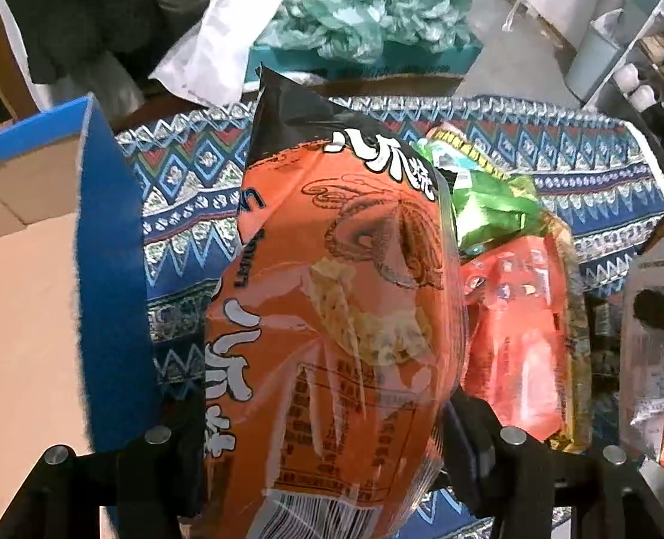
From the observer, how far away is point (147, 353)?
0.218 meters

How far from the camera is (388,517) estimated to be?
0.080 meters

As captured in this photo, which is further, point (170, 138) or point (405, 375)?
point (170, 138)

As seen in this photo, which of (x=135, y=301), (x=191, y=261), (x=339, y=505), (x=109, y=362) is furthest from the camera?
(x=191, y=261)

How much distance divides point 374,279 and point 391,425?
0.036m

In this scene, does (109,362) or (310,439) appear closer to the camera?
(310,439)

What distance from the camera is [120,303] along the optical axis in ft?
0.604

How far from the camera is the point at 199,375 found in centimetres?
22.3

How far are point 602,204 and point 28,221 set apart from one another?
610 millimetres

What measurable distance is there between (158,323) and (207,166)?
4.99 inches

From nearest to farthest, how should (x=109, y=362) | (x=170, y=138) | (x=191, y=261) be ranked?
(x=109, y=362)
(x=191, y=261)
(x=170, y=138)

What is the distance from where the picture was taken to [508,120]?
0.347 metres

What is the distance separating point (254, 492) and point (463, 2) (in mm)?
524

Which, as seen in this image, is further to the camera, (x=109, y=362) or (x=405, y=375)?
(x=109, y=362)

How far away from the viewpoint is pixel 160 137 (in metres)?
0.289

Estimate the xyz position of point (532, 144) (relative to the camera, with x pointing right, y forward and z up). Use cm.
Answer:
(22.4, 35.0, 14.0)

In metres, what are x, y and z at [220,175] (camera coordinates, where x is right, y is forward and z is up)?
(-0.087, 0.271, 0.073)

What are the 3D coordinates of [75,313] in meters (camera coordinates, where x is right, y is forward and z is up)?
(-0.107, 0.126, -0.019)

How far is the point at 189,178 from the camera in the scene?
0.272 meters

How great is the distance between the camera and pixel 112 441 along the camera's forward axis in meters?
0.125

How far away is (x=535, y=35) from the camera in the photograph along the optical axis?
121.4 centimetres

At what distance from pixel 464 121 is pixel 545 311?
0.696 ft

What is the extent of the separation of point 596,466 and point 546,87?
141.3cm
